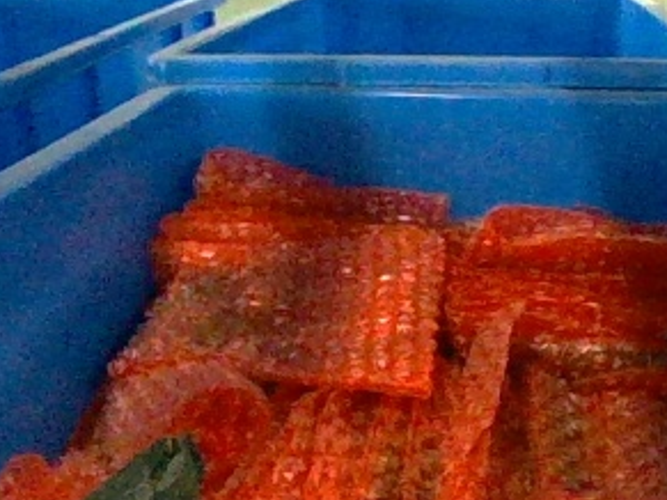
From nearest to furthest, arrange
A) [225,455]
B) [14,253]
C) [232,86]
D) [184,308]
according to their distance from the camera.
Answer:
[225,455] < [14,253] < [184,308] < [232,86]

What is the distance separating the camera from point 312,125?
0.527 metres

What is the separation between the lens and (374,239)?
455 mm

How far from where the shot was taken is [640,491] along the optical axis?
13.05 inches

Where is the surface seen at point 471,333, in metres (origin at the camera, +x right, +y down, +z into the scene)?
(0.061, 0.037, 0.403)

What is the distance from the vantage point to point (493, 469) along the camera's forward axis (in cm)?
33.7

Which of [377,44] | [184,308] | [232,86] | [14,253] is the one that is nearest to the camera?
[14,253]

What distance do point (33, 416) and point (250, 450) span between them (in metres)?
0.098

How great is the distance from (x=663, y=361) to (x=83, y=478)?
0.245 meters

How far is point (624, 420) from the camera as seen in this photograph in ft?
1.235

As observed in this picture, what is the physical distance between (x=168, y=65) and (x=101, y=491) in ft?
1.589

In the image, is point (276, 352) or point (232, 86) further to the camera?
point (232, 86)

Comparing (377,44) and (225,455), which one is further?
(377,44)

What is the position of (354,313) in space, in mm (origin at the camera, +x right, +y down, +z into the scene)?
(10, 28, 406)

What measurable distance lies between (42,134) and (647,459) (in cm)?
44.3

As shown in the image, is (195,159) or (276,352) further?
(195,159)

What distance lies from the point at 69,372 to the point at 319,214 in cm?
15.2

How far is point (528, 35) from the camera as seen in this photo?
934mm

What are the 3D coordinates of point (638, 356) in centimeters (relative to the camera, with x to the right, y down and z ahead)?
(13.7, 4.8, 40.0)

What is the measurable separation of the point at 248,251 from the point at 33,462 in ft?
0.631

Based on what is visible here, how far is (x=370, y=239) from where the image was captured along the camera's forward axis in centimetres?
45.5

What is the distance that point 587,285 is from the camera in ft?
1.387

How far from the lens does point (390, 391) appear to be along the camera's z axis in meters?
0.364
